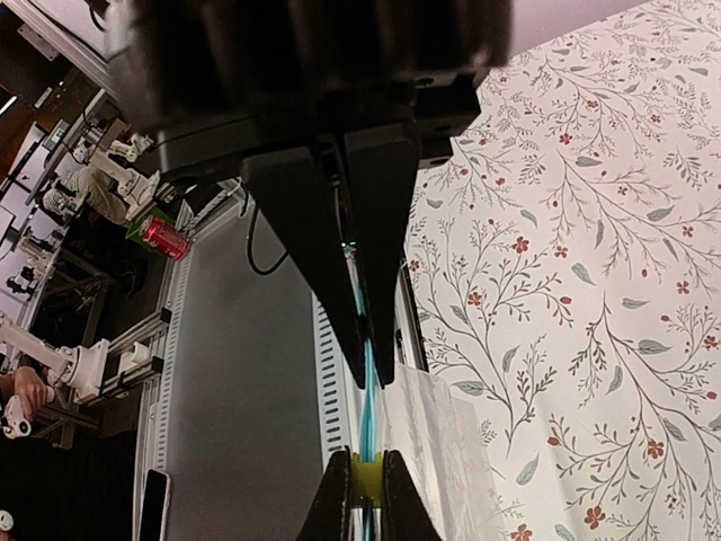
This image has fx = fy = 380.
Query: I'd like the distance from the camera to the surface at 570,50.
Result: 48.3 cm.
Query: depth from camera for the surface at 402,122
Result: 9.1 cm.
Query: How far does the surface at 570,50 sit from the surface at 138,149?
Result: 120.3 cm.
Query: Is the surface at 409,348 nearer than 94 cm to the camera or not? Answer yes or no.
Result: Yes.
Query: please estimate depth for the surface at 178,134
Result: 9.0 cm.
